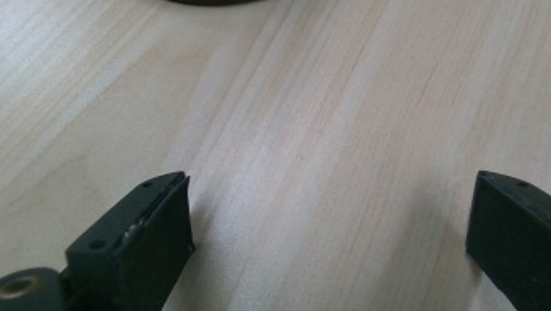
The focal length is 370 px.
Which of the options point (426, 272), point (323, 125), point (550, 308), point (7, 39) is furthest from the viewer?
point (7, 39)

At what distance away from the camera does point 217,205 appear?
10.7 centimetres

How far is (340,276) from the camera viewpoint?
0.317ft

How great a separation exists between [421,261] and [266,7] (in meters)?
0.10

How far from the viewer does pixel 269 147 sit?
0.12 meters

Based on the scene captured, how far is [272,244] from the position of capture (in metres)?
0.10

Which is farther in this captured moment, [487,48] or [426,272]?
[487,48]

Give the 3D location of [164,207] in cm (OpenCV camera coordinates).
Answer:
(-2.2, 1.1, 7.6)

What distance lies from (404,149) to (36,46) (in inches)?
5.24

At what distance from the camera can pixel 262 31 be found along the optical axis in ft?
0.45

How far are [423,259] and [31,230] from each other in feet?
0.36

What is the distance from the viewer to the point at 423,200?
105 mm

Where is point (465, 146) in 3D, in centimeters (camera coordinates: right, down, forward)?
(6.0, -0.3, 11.2)

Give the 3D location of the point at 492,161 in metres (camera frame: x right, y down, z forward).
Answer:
(0.067, 0.002, 0.109)

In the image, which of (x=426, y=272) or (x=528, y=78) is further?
(x=528, y=78)

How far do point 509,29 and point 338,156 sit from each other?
8.4 centimetres

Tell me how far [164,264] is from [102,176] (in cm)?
5.0

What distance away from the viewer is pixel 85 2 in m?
0.14

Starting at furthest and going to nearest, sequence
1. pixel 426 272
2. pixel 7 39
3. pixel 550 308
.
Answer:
pixel 7 39 → pixel 426 272 → pixel 550 308

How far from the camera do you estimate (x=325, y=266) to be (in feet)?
0.32

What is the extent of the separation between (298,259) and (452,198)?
0.05m

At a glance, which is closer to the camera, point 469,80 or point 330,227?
point 330,227

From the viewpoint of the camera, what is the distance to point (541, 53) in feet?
0.42
